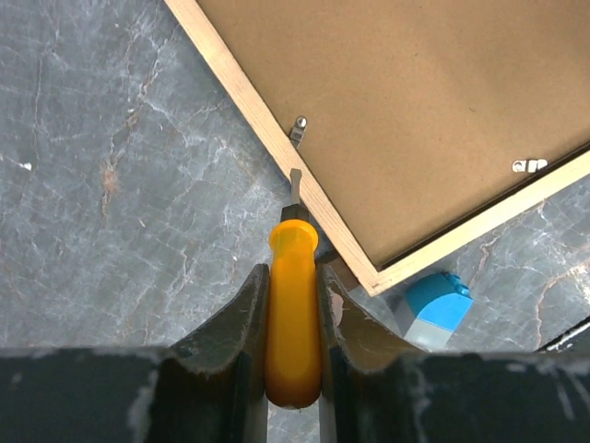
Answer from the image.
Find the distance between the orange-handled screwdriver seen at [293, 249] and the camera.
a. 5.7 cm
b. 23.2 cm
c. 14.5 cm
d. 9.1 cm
c.
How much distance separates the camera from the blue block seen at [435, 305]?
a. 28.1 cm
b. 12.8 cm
a.
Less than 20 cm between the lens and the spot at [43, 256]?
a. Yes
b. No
b.
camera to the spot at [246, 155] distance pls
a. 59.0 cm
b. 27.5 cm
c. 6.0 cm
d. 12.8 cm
b.
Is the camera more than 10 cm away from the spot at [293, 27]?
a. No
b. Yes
b.
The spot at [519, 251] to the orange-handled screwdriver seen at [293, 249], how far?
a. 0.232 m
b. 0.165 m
a.
